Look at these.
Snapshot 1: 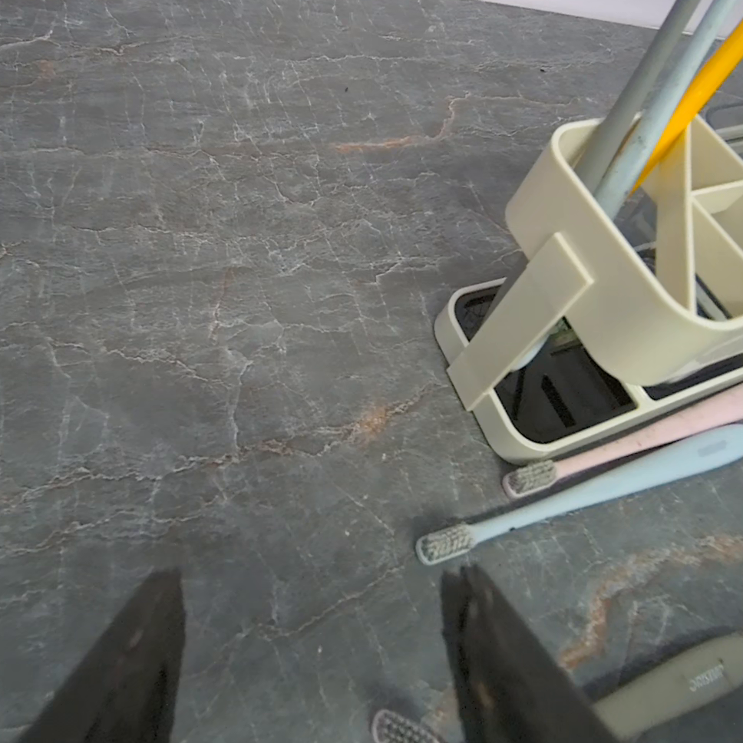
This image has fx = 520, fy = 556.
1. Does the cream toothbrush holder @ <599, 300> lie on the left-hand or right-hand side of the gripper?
right
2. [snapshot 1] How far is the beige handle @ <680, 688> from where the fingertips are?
approx. 191mm
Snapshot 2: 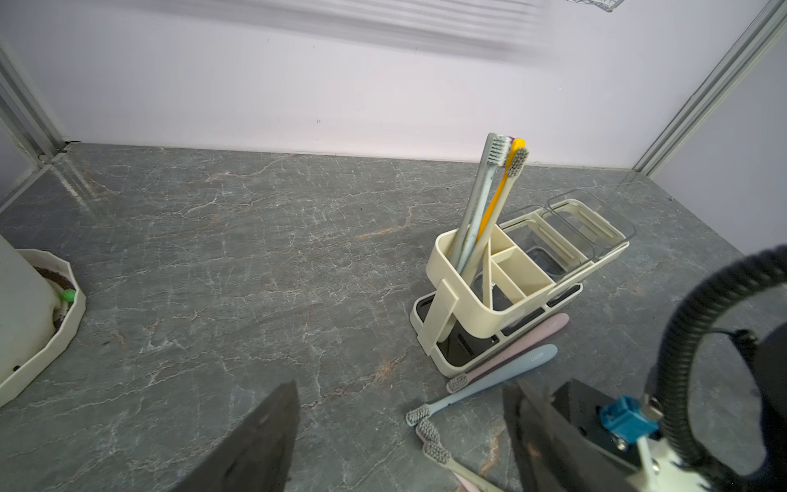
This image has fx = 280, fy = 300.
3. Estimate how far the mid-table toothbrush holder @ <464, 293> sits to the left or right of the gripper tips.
51mm to the right
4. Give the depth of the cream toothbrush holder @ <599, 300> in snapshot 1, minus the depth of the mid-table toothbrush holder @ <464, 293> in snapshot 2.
-46mm
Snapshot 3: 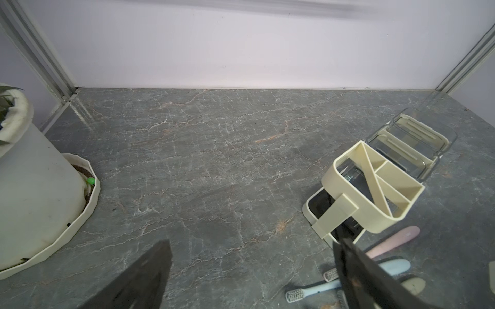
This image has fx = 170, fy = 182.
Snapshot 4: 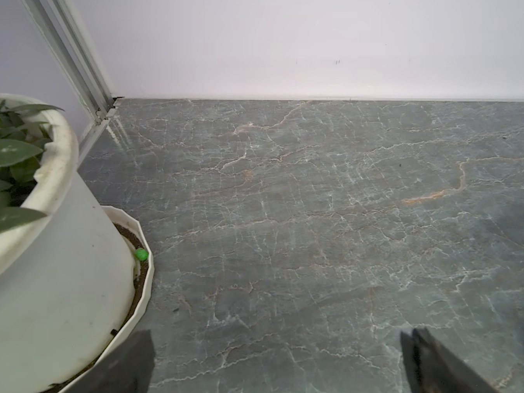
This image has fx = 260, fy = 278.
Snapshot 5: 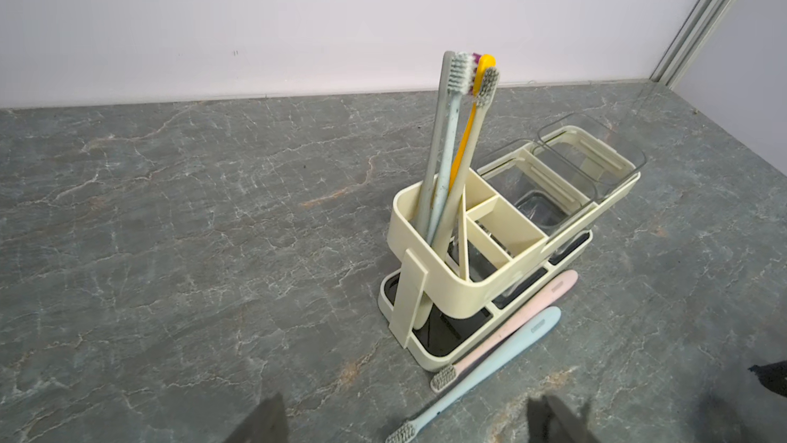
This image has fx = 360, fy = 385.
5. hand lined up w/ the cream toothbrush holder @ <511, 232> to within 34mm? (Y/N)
N
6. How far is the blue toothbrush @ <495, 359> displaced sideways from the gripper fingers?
75mm to the right
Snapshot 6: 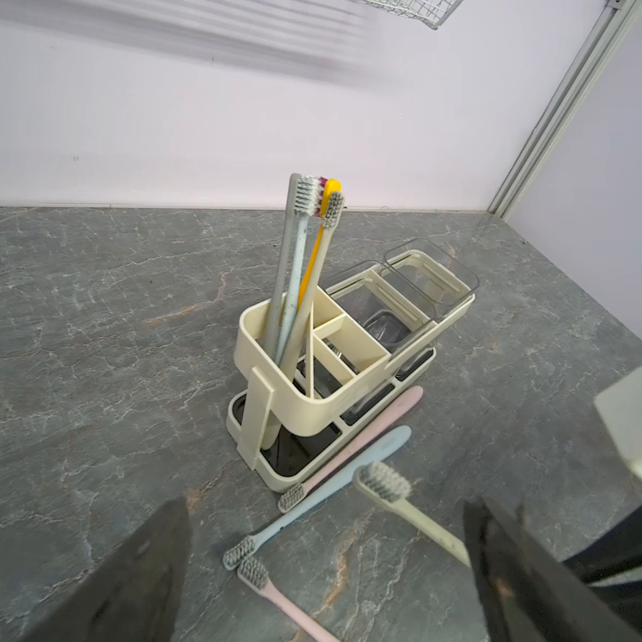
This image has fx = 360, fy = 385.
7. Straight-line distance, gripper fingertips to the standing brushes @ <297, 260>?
approx. 169mm
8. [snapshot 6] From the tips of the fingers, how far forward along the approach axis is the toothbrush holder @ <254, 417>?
approx. 126mm
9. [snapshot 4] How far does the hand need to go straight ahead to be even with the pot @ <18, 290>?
approx. 32mm
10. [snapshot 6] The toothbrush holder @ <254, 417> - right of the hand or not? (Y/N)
N
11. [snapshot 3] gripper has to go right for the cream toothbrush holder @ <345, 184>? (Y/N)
Y
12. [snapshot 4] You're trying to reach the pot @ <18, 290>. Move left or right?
left
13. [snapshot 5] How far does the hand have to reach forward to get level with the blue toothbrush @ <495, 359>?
approx. 145mm
